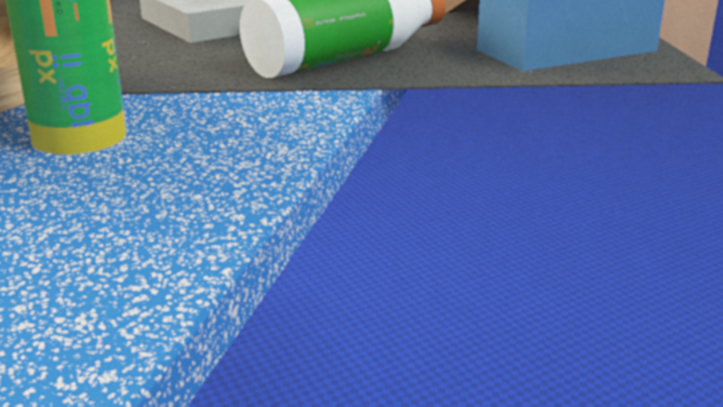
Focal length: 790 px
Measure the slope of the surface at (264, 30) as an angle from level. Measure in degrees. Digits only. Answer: 90
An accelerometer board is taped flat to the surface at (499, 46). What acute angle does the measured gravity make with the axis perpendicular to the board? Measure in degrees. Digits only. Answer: 90
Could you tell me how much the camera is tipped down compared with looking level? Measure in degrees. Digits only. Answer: 27
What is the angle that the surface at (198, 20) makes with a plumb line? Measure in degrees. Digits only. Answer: 0
